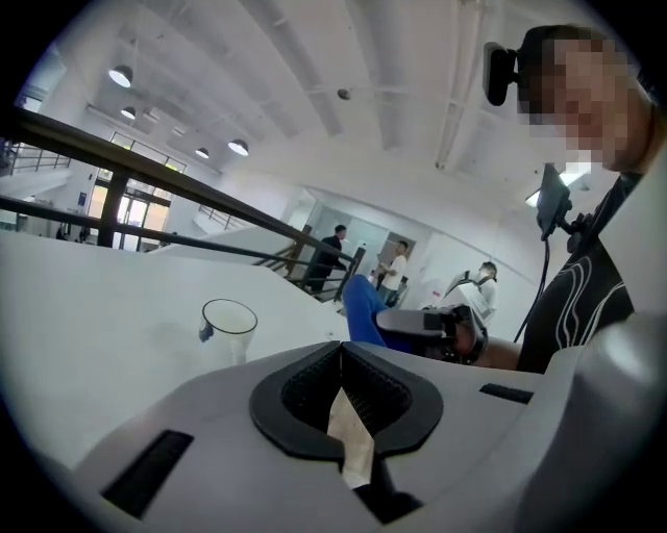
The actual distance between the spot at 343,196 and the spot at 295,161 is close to one hundred seventy-four centimetres.
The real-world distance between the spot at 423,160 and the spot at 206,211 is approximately six hundred fifty centimetres.
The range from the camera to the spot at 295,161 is three hundred sixty centimetres.
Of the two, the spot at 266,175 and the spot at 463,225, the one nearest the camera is the spot at 463,225.
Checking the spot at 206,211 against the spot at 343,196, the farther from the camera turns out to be the spot at 206,211.
